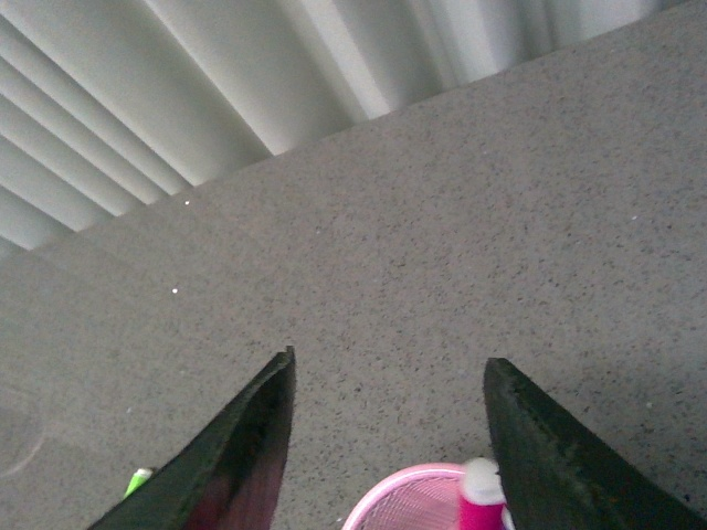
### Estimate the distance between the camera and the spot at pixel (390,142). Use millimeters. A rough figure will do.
roughly 441 mm

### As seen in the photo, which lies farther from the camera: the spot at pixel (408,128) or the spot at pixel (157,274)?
the spot at pixel (157,274)

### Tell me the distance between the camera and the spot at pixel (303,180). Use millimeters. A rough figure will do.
roughly 476 mm

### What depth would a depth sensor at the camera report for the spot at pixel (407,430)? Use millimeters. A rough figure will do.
roughly 271 mm

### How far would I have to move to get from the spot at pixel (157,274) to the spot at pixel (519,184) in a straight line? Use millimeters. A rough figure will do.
roughly 405 mm

